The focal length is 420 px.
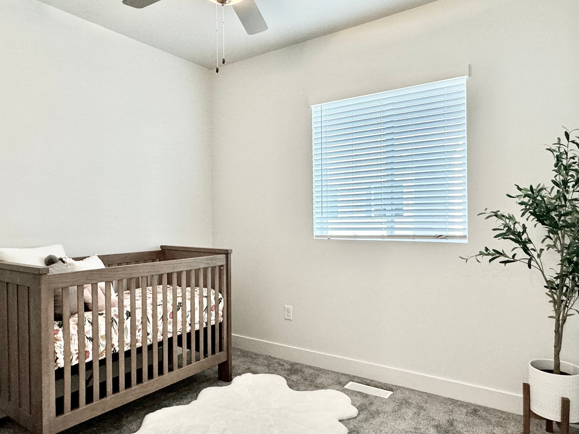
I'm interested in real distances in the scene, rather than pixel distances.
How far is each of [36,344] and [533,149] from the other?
8.72 feet

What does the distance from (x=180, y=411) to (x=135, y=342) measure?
19.0 inches

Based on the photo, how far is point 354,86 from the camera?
2.94 metres

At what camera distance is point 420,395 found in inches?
102

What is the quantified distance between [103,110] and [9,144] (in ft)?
2.26

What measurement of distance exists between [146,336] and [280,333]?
1.31m

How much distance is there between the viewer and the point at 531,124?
2.32 m

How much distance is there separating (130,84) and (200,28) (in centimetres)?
66

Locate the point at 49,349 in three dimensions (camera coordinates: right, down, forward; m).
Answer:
(-1.06, 0.58, 1.80)

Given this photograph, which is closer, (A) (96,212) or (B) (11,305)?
(B) (11,305)

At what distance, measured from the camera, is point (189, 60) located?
351cm

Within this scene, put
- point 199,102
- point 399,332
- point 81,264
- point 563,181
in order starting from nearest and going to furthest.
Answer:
point 563,181 → point 81,264 → point 399,332 → point 199,102

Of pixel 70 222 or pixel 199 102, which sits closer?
pixel 70 222

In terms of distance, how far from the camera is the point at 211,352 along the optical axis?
2715 millimetres

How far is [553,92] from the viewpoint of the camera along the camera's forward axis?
226 cm

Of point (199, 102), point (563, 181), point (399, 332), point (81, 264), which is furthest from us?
point (199, 102)

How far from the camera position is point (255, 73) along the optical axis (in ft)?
11.4

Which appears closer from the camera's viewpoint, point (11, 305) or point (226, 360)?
point (11, 305)

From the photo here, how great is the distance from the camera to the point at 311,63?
10.4ft

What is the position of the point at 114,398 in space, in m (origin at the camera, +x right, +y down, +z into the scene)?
(-0.89, 0.92, 2.07)

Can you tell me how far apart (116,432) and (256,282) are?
5.27 ft

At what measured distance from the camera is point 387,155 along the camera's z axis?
281cm

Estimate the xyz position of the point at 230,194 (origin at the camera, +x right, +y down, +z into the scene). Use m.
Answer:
(-0.52, -0.19, 3.63)
